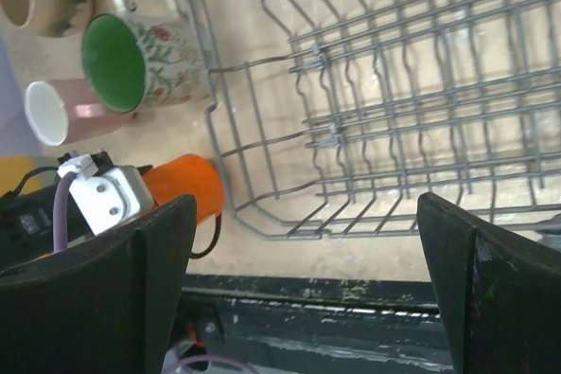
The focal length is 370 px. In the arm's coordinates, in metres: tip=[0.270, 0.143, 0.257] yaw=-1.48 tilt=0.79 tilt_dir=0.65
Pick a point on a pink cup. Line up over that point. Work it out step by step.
Pink cup: at (66, 114)
Spot straight below the gripper: (428, 124)
Offset right in the image ≈ -0.401 m
Offset up in the image ≈ 0.003 m
Image right, in the arm's axes = (cos(yaw), sin(yaw)) = (cos(-1.48), sin(-1.48)) = (0.091, -0.996)
Image up, in the arm's axes = (-sin(yaw), cos(yaw)) = (0.996, 0.091)
Move = offset right × image right + offset up × image up = -0.401 × (0.091, -0.996) + 0.003 × (0.996, 0.091) = (-0.034, 0.400) m
Target = tip + move = (0.270, 0.143) + (-0.034, 0.400) = (0.236, 0.543) m
Length of the move = √((-0.034)² + 0.400²) = 0.401 m
Lined up before moving (within 0.02 m)? 0.401 ≥ 0.02, so no
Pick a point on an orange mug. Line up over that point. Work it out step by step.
Orange mug: at (190, 173)
Spot straight below the gripper: (428, 124)
Offset right in the image ≈ -0.252 m
Offset up in the image ≈ -0.064 m
Image right, in the arm's axes = (cos(yaw), sin(yaw)) = (cos(-1.48), sin(-1.48)) = (0.091, -0.996)
Image up, in the arm's axes = (-sin(yaw), cos(yaw)) = (0.996, 0.091)
Move = offset right × image right + offset up × image up = -0.252 × (0.091, -0.996) + (-0.064) × (0.996, 0.091) = (-0.087, 0.245) m
Target = tip + move = (0.270, 0.143) + (-0.087, 0.245) = (0.183, 0.388) m
Length of the move = √((-0.087)² + 0.245²) = 0.260 m
Lined up before moving (within 0.02 m)? 0.260 ≥ 0.02, so no
